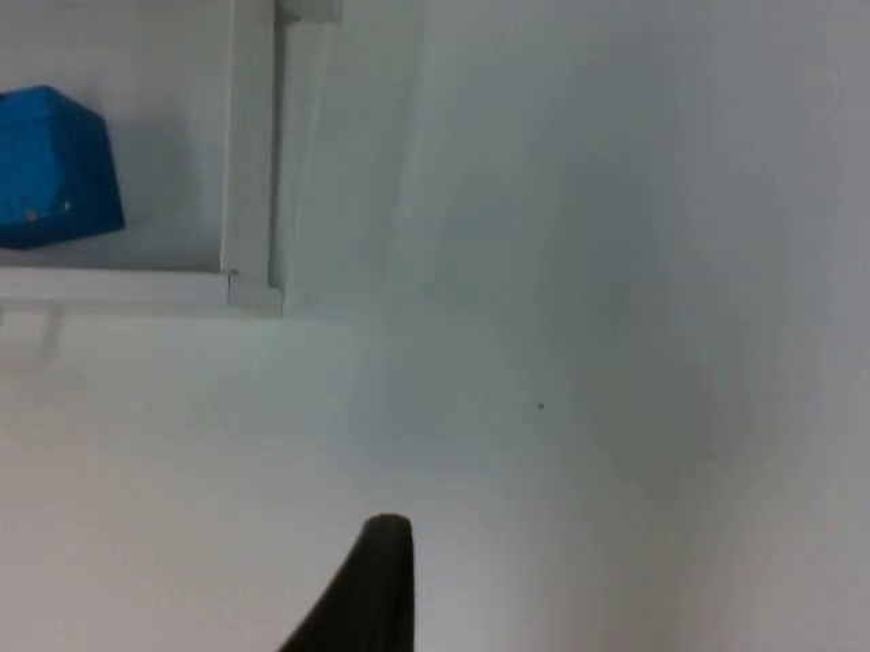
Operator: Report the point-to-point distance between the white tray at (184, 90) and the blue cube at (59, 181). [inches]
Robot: 3.8
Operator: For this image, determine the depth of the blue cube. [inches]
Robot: 12.4
